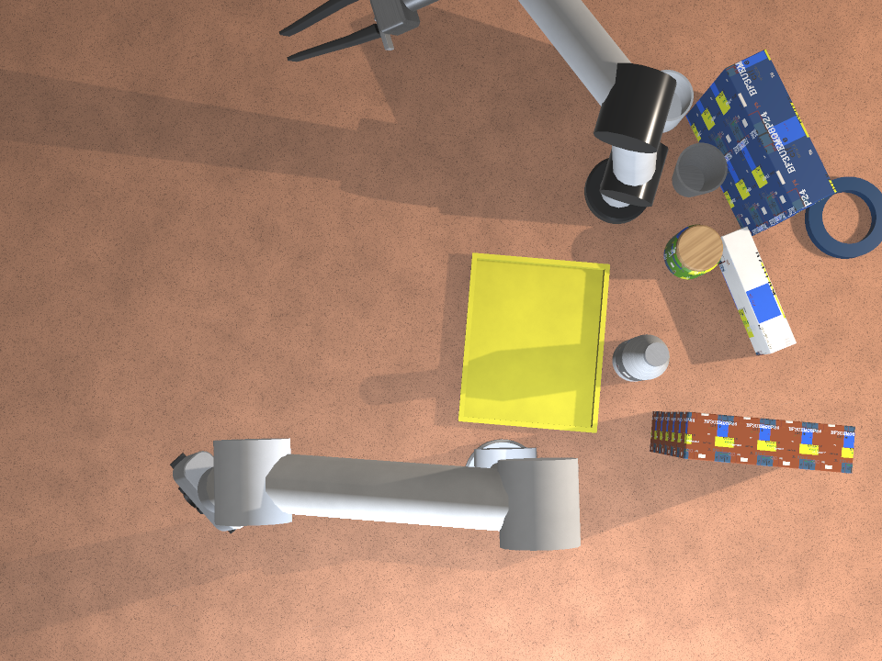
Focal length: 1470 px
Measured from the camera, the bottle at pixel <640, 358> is 1.89 meters away.
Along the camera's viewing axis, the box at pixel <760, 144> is 1.81 meters out.
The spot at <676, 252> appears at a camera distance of 1.99 meters.
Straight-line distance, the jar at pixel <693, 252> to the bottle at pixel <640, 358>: 0.19 meters.
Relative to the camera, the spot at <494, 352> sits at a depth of 2.08 meters.
